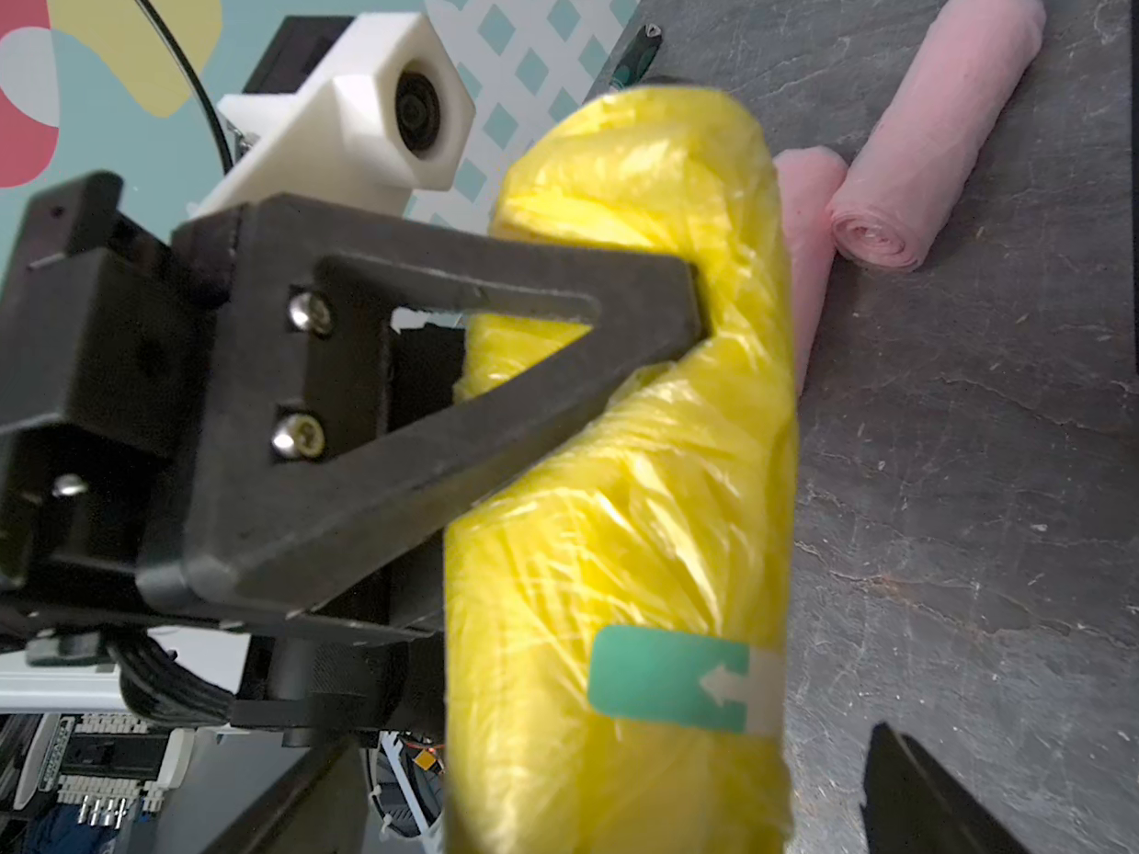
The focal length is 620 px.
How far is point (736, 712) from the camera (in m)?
0.078
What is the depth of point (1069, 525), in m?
0.259
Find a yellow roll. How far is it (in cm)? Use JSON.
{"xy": [614, 823], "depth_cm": 7.4}
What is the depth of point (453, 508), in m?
0.094
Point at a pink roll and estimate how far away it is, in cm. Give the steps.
Location: (890, 207)
Edge pixels: (893, 98), (980, 147)
Span in pixels = √((980 - 893)² + (147 - 98)²) = 100 px
Physical span ≈ 5.3 cm
Depth = focal length × physical span / span in pixels = 620 × 5.3 / 100 = 32.9 cm
